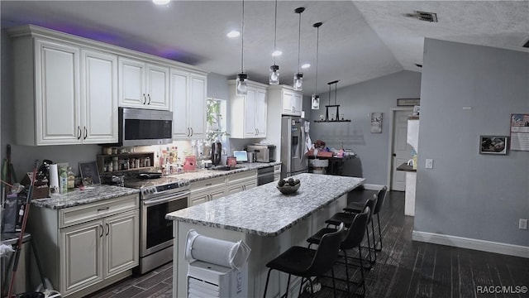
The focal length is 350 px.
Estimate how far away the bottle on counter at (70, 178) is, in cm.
336.1
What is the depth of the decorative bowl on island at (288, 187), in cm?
329.5
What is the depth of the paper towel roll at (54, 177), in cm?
314.6
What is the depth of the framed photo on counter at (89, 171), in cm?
364.1
